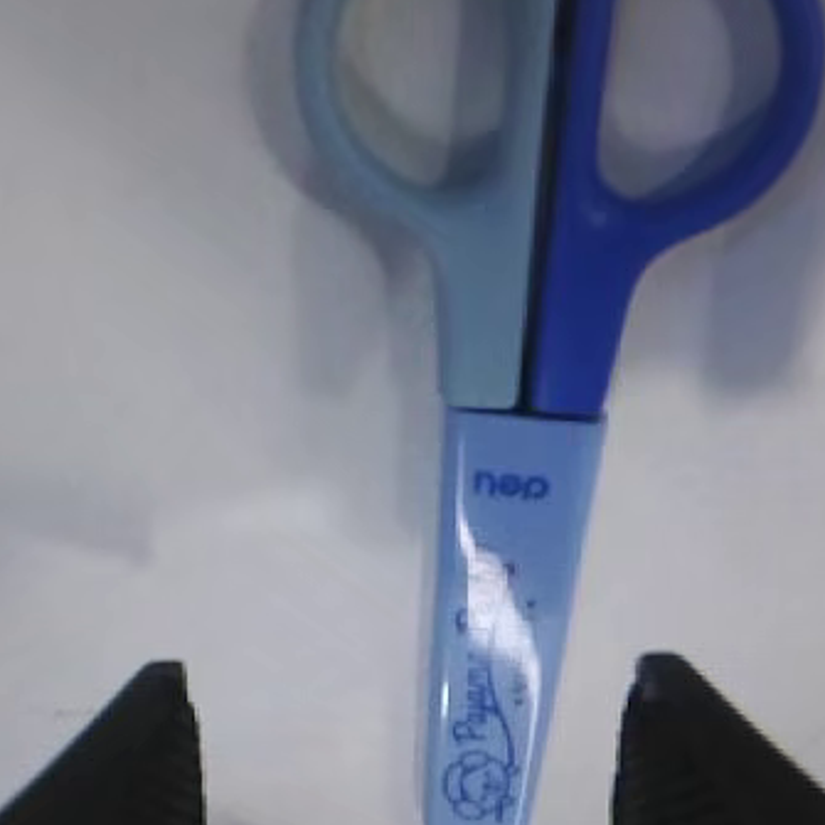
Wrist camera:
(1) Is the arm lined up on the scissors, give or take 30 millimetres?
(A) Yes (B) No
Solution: (B)
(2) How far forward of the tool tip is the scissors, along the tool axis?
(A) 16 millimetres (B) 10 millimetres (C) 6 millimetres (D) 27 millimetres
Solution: (D)
